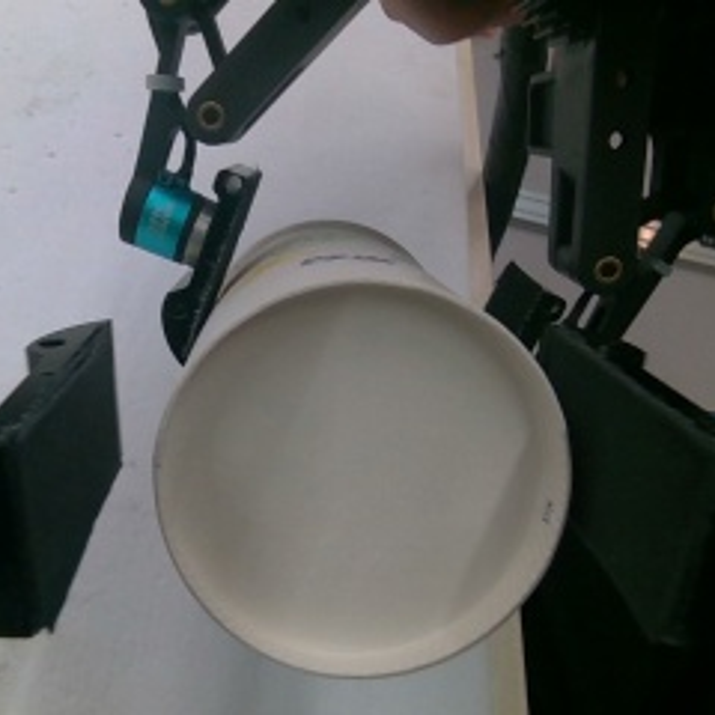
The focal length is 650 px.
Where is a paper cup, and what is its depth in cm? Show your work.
Position in the image: (361, 463)
Endpoints: (183, 377), (548, 553)
Size in the image = √((548 - 183)² + (553 - 377)²) = 405 px
Physical size ≈ 5.0 cm
Depth = focal length × physical size / size in the image = 650 × 5.0 / 405 = 8.0 cm
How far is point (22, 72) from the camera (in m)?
0.330
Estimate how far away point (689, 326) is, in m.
1.035
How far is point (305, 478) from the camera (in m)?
0.080
